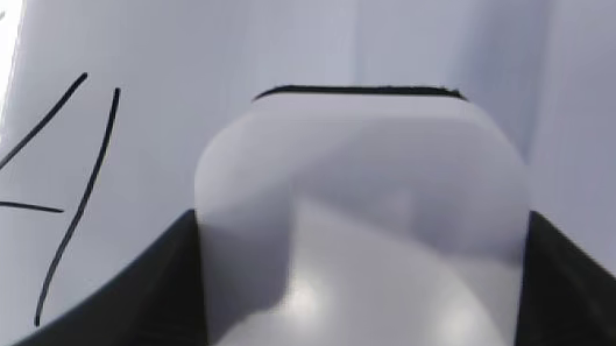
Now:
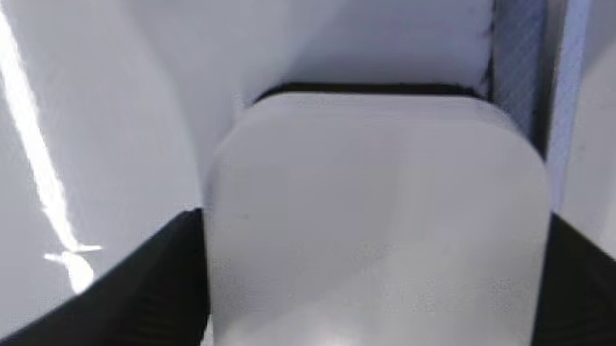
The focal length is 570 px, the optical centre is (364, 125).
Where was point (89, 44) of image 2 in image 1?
out of view
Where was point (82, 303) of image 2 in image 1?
on the gripper
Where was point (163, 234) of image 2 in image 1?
on the gripper
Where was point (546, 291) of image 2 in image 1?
on the gripper
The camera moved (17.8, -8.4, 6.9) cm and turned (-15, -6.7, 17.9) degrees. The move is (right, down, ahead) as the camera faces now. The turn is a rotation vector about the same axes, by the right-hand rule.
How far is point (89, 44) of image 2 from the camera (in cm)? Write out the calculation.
In image 1: out of view, so can't triangulate
Depth by eye ≈ 12.4 cm
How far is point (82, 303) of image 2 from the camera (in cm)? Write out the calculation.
In image 1: it moves with the camera, so can't triangulate
Depth by eye ≈ 8.2 cm
